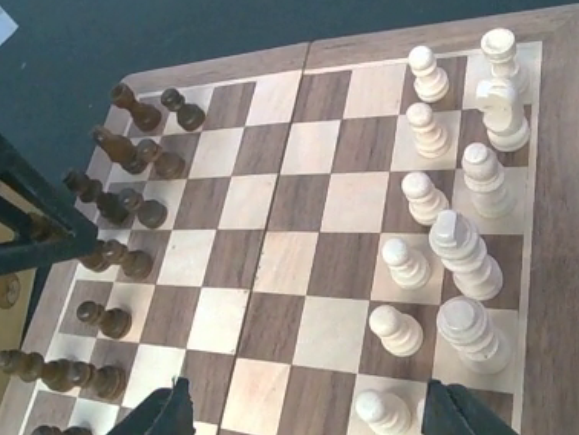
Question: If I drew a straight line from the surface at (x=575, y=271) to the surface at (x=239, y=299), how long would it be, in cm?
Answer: Approximately 14 cm.

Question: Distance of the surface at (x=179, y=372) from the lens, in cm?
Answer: Approximately 28 cm.

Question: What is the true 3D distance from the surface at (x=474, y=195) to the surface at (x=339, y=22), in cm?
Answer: Approximately 18 cm.

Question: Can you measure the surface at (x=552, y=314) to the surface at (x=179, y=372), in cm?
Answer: Approximately 16 cm.

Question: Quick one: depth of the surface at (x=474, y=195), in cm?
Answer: Approximately 23 cm.

